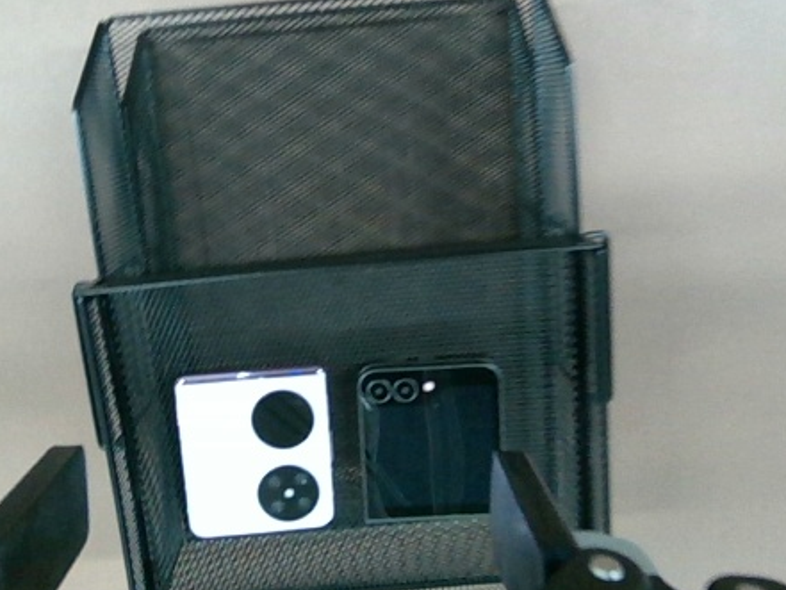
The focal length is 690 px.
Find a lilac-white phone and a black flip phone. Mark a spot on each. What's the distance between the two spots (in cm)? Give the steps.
Lilac-white phone: at (257, 451), depth ≈ 34.3 cm
Black flip phone: at (430, 441), depth ≈ 34.4 cm
Offset across the image ≈ 8.6 cm
Depth offset = 34.4 − 34.3 = 0.1 cm
Total distance = √(offset across the image² + depth offset²) = √(8.6² + 0.1²) = 8.6 cm
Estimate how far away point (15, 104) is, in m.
0.458
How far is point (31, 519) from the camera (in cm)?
12.2
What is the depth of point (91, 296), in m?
0.328
